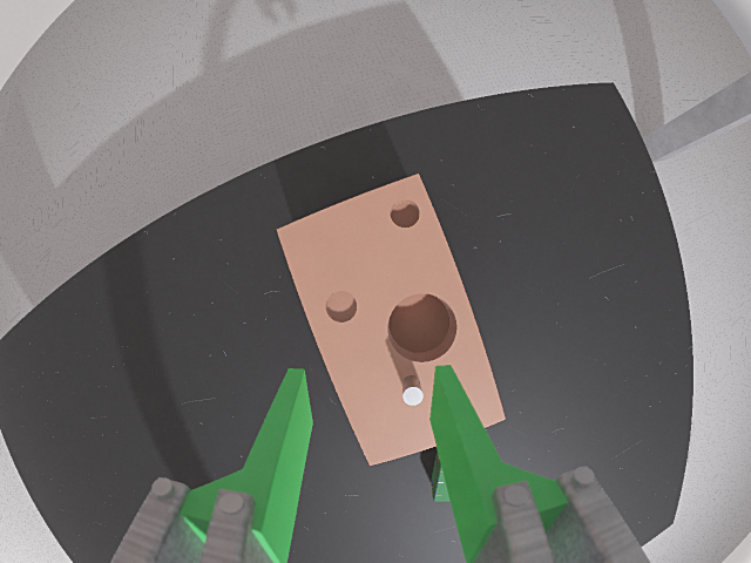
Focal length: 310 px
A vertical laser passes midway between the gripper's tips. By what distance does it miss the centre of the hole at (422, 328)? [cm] 2.5 cm
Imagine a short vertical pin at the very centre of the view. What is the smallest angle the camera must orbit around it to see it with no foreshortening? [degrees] 86 degrees
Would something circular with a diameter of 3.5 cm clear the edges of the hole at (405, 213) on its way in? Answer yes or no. no
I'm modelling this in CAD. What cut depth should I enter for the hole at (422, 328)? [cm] 2.8 cm
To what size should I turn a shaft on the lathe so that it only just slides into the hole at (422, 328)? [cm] 4.4 cm
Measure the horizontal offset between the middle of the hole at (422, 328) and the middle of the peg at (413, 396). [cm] 3.7 cm
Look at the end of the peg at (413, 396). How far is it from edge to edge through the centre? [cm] 1.2 cm
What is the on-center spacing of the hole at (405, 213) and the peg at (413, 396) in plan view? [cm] 11.0 cm
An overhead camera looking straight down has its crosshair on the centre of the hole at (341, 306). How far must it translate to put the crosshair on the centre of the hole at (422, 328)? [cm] 5.3 cm
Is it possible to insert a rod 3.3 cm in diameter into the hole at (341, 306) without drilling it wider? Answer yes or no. no
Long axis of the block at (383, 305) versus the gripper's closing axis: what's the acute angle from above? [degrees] 71 degrees
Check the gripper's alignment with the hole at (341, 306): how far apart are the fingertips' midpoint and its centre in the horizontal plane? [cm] 3.4 cm
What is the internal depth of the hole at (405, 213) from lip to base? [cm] 1.1 cm
